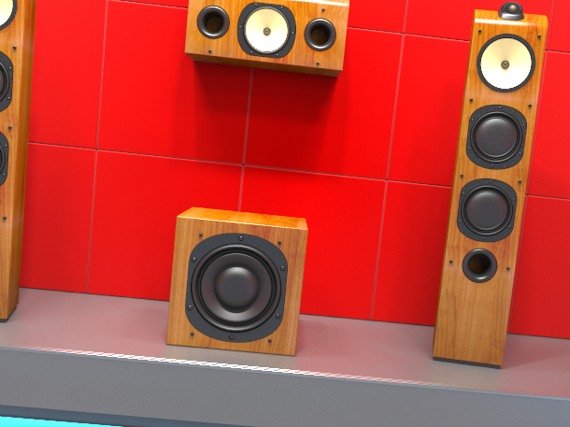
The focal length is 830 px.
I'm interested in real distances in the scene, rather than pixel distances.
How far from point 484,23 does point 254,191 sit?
3.21 ft

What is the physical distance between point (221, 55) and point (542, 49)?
97 centimetres

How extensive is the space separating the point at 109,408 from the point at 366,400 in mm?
663

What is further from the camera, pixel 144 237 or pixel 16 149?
pixel 144 237

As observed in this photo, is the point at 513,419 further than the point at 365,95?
No

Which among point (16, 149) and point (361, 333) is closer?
point (16, 149)

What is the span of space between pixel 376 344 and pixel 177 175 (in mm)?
906

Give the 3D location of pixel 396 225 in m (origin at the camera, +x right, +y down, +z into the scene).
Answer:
(0.39, 0.04, 2.89)

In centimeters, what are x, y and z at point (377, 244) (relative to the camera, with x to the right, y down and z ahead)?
(32, 11, 289)

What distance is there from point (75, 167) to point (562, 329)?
1.80 meters

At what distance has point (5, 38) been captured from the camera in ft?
7.59

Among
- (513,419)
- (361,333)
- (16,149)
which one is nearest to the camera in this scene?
(513,419)

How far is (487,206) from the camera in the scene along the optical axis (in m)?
2.34

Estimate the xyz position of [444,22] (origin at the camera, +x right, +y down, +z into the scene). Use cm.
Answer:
(54, -65, 283)

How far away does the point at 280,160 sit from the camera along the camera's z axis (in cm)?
287

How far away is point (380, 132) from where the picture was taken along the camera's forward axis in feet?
9.39

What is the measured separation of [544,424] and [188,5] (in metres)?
1.75

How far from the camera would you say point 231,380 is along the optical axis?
2128 millimetres

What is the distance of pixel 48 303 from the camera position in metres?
2.70

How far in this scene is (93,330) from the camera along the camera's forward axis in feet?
7.86

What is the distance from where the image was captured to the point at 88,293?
9.57ft

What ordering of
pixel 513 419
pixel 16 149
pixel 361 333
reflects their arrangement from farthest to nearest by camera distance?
pixel 361 333
pixel 16 149
pixel 513 419

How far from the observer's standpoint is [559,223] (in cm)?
288
